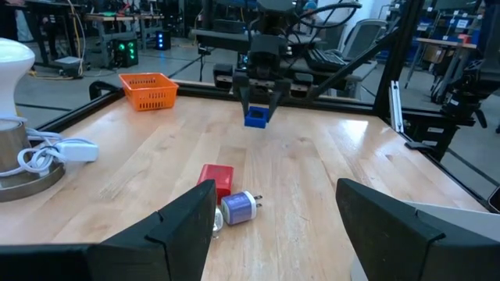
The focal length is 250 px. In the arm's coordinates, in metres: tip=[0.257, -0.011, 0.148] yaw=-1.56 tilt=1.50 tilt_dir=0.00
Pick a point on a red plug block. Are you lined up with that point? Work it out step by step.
Red plug block: at (214, 172)
Going straight down, the gripper lands: below the image
Offset right in the image ~ -0.050 m
Offset up in the image ~ 0.209 m
Image right, in the arm's axes = (cos(yaw), sin(yaw)) = (cos(-1.56), sin(-1.56)) = (0.011, -1.000)
Image up, in the arm's axes = (-sin(yaw), cos(yaw)) = (1.000, 0.011)
Move = offset right * image right + offset up * image up = -0.050 * (0.011, -1.000) + 0.209 * (1.000, 0.011) = (0.208, 0.052) m
Target = tip + move = (0.257, -0.011) + (0.208, 0.052) = (0.465, 0.041) m
Length of the move = sqrt(0.208**2 + 0.052**2) = 0.214 m
Lined up (within 0.02 m)? 0.214 >= 0.02, so no
